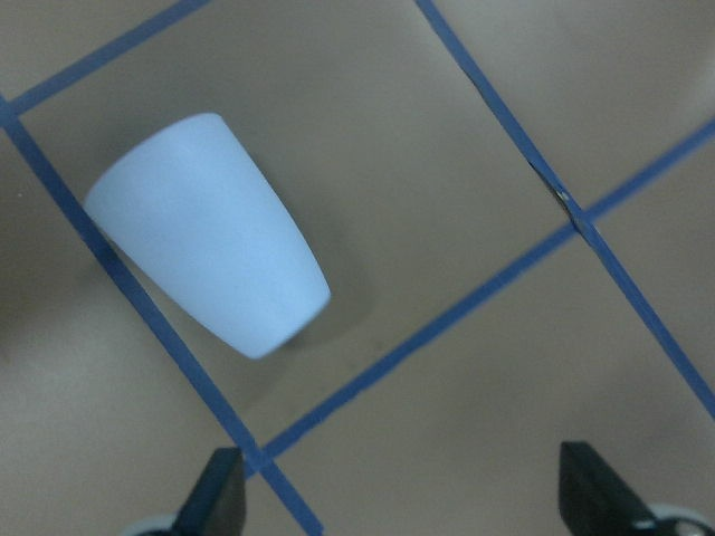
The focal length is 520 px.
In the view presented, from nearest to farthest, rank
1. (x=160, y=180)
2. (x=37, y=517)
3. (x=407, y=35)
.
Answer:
(x=160, y=180) < (x=37, y=517) < (x=407, y=35)

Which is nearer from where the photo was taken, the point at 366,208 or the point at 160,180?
the point at 160,180

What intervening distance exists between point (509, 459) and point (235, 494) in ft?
0.718

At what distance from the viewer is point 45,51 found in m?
0.288

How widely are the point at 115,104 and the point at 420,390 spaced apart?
0.782ft

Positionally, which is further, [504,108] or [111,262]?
[504,108]

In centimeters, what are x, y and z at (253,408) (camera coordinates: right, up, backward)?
(-5.9, -7.7, -29.1)

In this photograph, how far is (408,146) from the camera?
31.3cm

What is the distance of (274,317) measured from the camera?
23.9cm

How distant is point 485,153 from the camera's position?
31.9 cm

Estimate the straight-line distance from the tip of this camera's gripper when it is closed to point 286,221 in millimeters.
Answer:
136

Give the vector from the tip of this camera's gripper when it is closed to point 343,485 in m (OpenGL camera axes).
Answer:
(-0.021, -0.064, -0.134)

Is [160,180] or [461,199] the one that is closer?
[160,180]

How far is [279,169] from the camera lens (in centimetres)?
30.2

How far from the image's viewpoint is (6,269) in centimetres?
27.8

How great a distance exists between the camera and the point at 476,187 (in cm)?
31.7

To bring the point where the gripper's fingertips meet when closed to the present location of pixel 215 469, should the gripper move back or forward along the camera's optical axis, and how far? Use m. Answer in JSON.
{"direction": "back", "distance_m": 0.029}

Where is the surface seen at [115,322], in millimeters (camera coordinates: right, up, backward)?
(-133, -29, -284)

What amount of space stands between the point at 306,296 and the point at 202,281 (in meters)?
0.048

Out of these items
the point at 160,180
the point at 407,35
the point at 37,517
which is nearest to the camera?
the point at 160,180

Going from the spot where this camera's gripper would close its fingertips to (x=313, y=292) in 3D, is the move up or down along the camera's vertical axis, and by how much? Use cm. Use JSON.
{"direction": "up", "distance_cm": 4.7}

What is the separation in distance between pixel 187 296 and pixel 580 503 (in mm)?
174

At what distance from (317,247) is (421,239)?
0.062 metres

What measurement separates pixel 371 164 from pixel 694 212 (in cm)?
21.4

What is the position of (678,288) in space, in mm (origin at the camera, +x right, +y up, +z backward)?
(204, -12, -331)

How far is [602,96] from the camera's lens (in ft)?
1.091

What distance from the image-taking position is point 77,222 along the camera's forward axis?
0.284 metres
